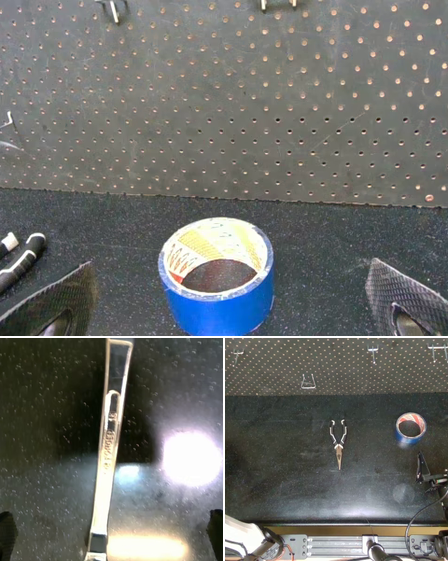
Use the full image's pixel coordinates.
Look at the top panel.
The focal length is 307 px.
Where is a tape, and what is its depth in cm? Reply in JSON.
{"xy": [215, 298], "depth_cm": 20.6}
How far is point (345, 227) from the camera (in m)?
0.328
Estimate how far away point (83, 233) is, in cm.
35.4
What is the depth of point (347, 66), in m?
0.296
